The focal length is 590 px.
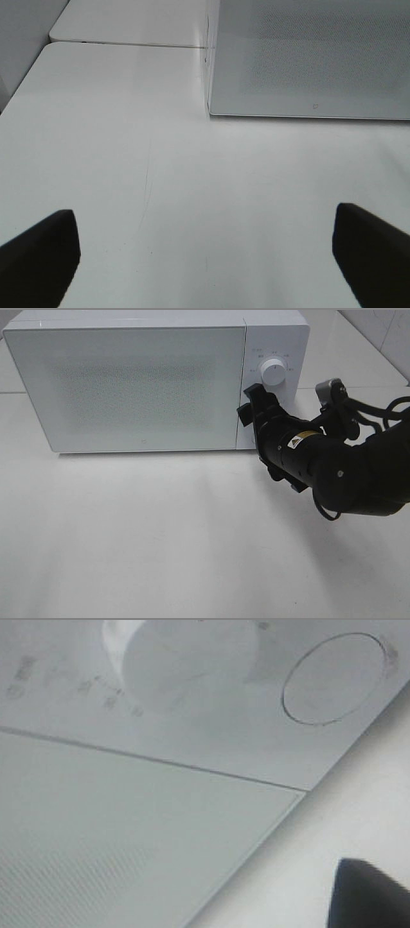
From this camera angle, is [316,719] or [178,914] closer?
[316,719]

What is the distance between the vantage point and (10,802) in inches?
7.19

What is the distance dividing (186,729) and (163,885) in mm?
88

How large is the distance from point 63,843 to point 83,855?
11 millimetres

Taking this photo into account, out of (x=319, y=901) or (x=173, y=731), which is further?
(x=319, y=901)

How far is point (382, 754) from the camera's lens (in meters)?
0.229

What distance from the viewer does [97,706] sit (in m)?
0.166

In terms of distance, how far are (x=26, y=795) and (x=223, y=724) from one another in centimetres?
6.6

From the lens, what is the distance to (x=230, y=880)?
286 millimetres

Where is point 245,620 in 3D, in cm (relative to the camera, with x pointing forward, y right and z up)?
(14.1, 1.0, 3.7)

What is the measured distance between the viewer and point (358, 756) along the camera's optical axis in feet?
0.781

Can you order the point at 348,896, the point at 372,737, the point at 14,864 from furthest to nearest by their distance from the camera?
the point at 372,737
the point at 14,864
the point at 348,896

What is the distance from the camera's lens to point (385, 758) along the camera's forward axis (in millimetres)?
228

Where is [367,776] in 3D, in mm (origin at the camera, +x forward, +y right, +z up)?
(233, 62, -1)

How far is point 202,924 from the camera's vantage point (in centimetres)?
29.7

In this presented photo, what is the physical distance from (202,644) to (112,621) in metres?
0.023

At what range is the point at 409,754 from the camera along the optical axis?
22.0cm

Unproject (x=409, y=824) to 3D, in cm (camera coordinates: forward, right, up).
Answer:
(21.6, 7.1, -1.8)

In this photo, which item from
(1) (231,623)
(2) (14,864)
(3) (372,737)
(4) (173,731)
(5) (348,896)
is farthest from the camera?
(3) (372,737)

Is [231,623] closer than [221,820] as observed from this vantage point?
Yes

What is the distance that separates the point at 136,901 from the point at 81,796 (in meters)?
0.074

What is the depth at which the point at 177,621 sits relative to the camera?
13.5 cm

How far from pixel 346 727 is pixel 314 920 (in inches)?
3.21
